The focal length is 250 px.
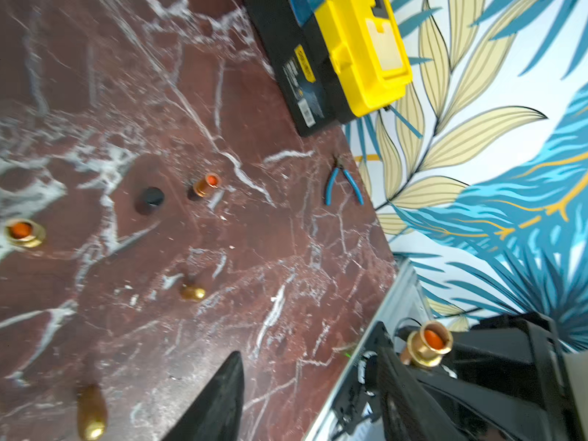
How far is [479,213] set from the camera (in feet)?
1.673

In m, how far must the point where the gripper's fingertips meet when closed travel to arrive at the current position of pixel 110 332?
0.261

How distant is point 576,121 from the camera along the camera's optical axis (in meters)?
0.359

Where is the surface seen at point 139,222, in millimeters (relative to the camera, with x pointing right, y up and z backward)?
(-174, -2, -294)

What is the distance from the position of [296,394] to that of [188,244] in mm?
272

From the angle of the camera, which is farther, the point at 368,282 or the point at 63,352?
the point at 368,282

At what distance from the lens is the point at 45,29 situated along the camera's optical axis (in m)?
0.270

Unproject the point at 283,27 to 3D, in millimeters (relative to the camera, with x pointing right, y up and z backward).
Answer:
(-15, 293, -400)

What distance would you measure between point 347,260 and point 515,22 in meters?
0.465

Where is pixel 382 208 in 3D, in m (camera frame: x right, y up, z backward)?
(0.247, 0.032, -0.665)

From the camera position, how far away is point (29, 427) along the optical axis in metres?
0.223

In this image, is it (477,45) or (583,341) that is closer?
(477,45)

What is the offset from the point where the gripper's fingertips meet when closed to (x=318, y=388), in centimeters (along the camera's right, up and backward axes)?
(3.6, -21.5, -31.9)

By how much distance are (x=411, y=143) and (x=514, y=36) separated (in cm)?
22.3

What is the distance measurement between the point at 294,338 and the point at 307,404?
0.101 metres

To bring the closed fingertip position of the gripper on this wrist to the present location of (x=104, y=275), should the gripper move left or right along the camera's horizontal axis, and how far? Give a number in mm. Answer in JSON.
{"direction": "left", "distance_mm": 200}

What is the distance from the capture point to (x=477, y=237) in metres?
0.535

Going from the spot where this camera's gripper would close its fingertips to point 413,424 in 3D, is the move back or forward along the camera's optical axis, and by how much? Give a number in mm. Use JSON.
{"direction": "back", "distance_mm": 33}

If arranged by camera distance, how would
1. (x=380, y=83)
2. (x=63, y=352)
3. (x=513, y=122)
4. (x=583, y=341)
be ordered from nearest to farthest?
(x=63, y=352)
(x=380, y=83)
(x=513, y=122)
(x=583, y=341)

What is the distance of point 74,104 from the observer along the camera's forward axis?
0.903 feet

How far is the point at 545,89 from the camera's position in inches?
14.51

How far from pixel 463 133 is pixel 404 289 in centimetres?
38.0

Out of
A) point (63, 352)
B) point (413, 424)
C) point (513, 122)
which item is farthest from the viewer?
point (513, 122)

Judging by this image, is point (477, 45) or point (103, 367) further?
point (477, 45)

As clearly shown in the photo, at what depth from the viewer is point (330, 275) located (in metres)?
0.476

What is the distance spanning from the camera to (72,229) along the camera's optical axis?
0.850ft

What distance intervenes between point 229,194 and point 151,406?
9.76 inches
